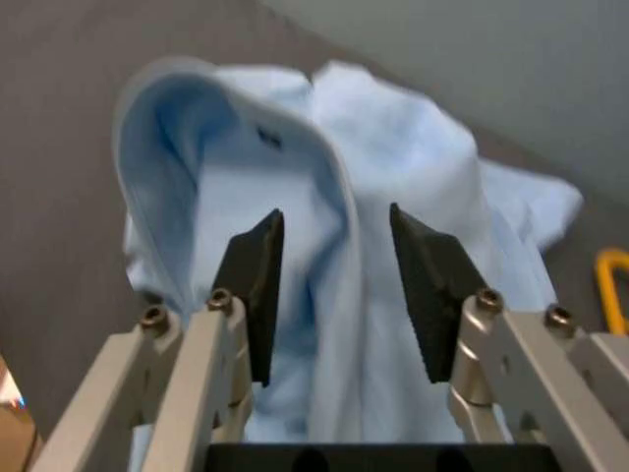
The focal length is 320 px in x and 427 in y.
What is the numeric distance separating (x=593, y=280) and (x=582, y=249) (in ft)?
0.11

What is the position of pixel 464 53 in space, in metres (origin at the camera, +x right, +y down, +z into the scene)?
(0.234, -0.213, 0.486)

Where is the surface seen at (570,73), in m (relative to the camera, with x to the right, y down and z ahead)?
(0.344, -0.165, 0.420)

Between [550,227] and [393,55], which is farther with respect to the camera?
[393,55]

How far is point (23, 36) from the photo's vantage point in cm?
48.1

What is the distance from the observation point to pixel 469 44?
0.48 m

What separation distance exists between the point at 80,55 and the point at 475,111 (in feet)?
2.00

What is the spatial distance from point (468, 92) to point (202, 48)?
42.9 centimetres

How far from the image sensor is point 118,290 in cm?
28.6

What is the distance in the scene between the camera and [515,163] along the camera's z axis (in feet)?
1.45

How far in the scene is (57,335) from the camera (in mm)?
264

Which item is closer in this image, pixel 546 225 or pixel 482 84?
pixel 546 225

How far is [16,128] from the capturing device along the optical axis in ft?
1.26

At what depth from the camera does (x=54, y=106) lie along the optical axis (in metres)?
0.41

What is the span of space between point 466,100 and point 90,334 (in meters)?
0.55

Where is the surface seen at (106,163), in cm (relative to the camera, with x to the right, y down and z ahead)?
(-23.5, -6.4, 36.3)

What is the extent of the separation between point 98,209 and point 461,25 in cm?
51.6

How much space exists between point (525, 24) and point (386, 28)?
0.674 feet

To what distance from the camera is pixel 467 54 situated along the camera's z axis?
484 millimetres

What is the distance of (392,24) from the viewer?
0.54 m

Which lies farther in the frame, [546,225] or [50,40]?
[50,40]
